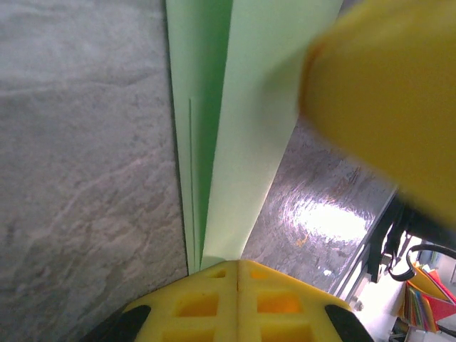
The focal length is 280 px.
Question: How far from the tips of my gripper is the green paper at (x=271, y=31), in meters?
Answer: 0.076 meters

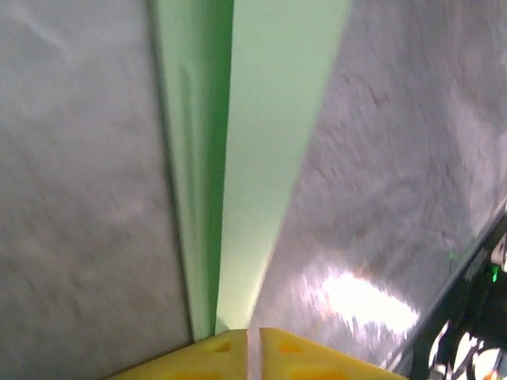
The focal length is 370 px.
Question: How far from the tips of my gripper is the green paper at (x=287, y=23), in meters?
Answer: 0.076 meters

